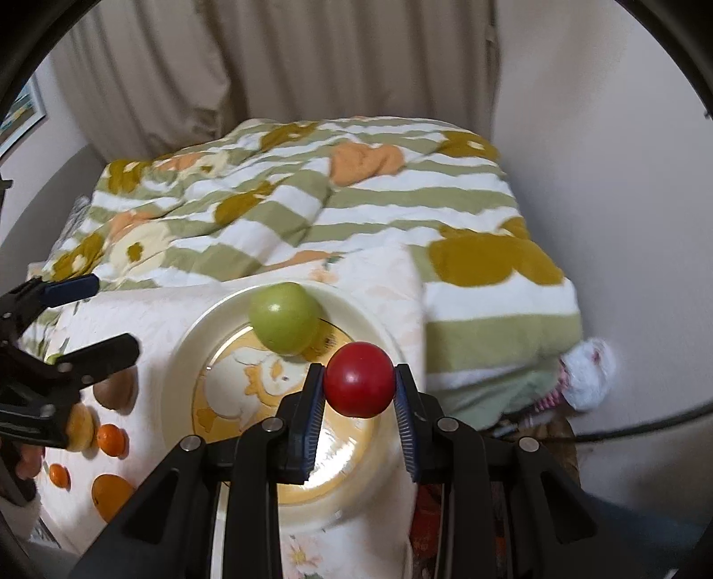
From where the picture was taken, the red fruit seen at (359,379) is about 0.106 m away.
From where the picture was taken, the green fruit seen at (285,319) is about 0.191 m away.
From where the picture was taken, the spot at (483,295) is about 0.358 m away.
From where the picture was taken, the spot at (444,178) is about 0.628 m away.
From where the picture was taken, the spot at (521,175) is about 0.747 m away.
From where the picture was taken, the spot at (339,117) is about 1.054 m away.
